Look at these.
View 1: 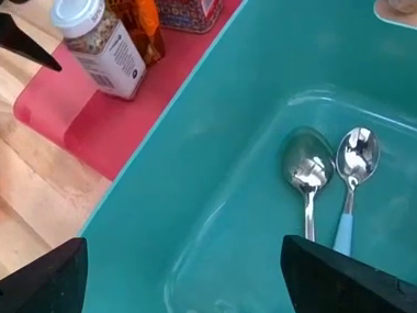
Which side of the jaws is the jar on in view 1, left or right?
left
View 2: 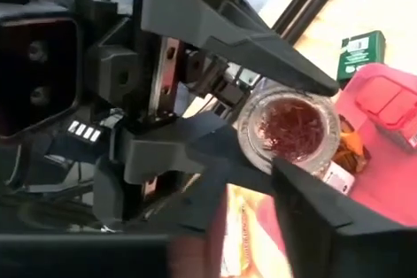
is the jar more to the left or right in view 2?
right
